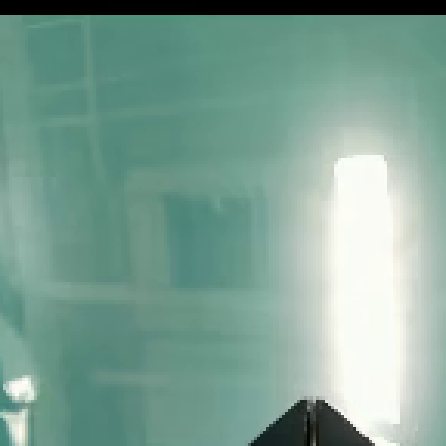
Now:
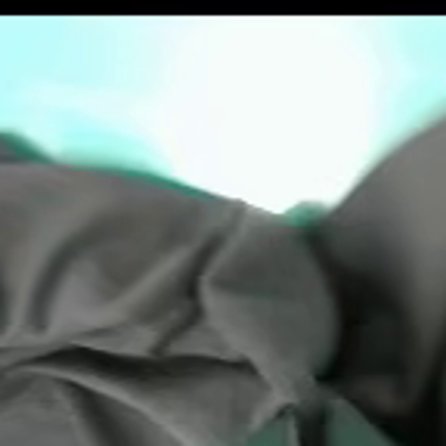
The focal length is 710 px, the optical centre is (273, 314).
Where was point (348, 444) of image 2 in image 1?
on the gripper
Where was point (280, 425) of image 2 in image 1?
on the gripper
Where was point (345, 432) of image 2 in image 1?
on the gripper
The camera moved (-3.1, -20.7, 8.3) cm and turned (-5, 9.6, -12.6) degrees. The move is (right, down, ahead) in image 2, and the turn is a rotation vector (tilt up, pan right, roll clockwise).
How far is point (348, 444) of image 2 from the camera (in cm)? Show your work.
In image 1: it moves with the camera, so can't triangulate
Estimated depth ≈ 14.0 cm
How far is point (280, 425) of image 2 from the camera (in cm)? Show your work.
In image 1: it moves with the camera, so can't triangulate
Estimated depth ≈ 14.8 cm
